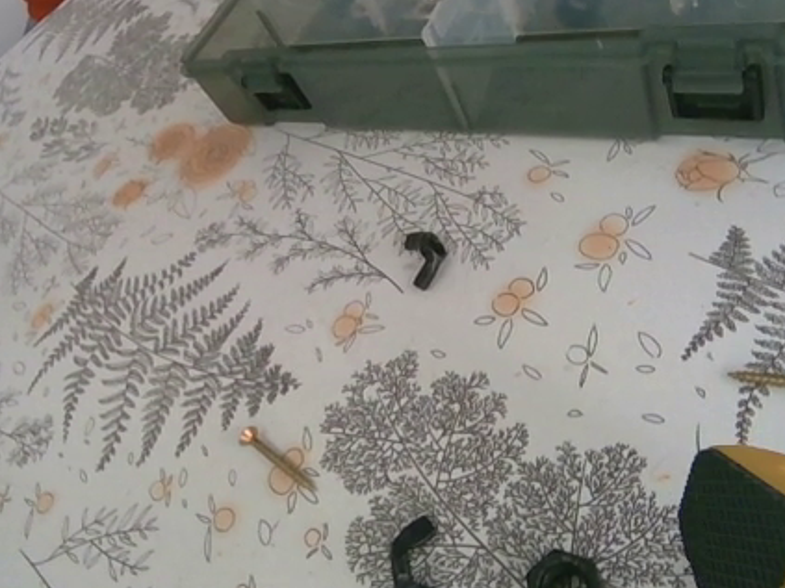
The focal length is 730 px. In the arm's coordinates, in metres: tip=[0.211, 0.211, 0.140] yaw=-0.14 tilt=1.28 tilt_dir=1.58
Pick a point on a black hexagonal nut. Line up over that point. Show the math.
Black hexagonal nut: at (565, 585)
Where the gripper would land: below the picture
Error right in the picture ≈ 0.007 m
Error up in the picture ≈ 0.023 m
Picture right, in the arm's axes = (cos(yaw), sin(yaw)) = (cos(-0.14), sin(-0.14)) = (0.990, -0.140)
Picture up, in the arm's axes = (-sin(yaw), cos(yaw)) = (0.140, 0.990)
Move = error right × picture right + error up × picture up = 0.007 × (0.990, -0.140) + 0.023 × (0.140, 0.990) = (0.010, 0.022) m
Goal = tip + move = (0.211, 0.211) + (0.010, 0.022) = (0.221, 0.233) m
Distance to move = √(0.010² + 0.022²) = 0.024 m
Lined up to begin with (within 0.02 m)? 0.024 ≥ 0.02, so no
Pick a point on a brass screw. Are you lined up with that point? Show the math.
Brass screw: at (251, 440)
Where the gripper would land: below the picture
Error right in the picture ≈ -0.089 m
Error up in the picture ≈ 0.085 m
Picture right, in the arm's axes = (cos(yaw), sin(yaw)) = (cos(-0.14), sin(-0.14)) = (0.990, -0.140)
Picture up, in the arm's axes = (-sin(yaw), cos(yaw)) = (0.140, 0.990)
Move = error right × picture right + error up × picture up = -0.089 × (0.990, -0.140) + 0.085 × (0.140, 0.990) = (-0.076, 0.097) m
Goal = tip + move = (0.211, 0.211) + (-0.076, 0.097) = (0.135, 0.308) m
Distance to move = √((-0.076)² + 0.097²) = 0.123 m
Lined up (within 0.02 m)? 0.123 ≥ 0.02, so no
